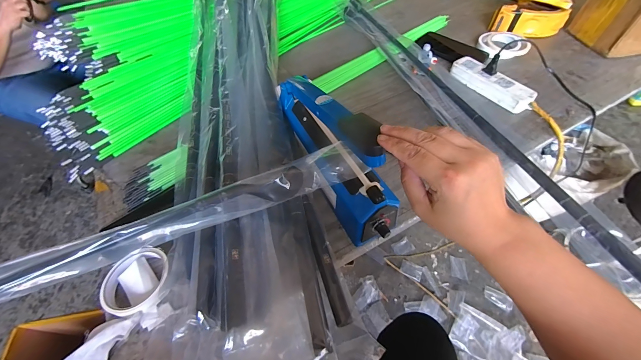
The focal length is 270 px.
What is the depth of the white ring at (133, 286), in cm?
37.0
